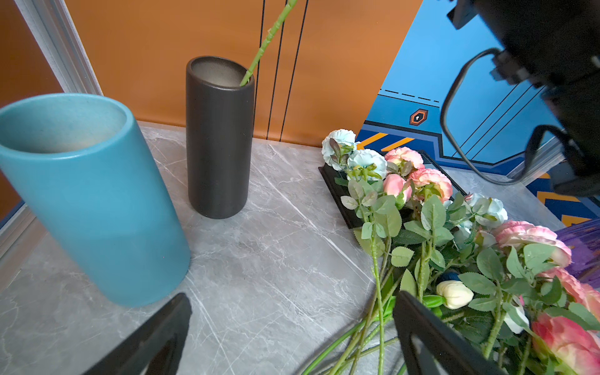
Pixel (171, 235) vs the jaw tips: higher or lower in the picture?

higher

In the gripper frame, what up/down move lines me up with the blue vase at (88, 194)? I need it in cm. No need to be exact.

up 2 centimeters

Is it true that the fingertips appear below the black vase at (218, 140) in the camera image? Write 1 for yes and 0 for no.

1

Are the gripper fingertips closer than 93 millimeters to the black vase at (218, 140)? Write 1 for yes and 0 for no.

0

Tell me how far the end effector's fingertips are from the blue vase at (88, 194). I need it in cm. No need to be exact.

about 14 centimeters

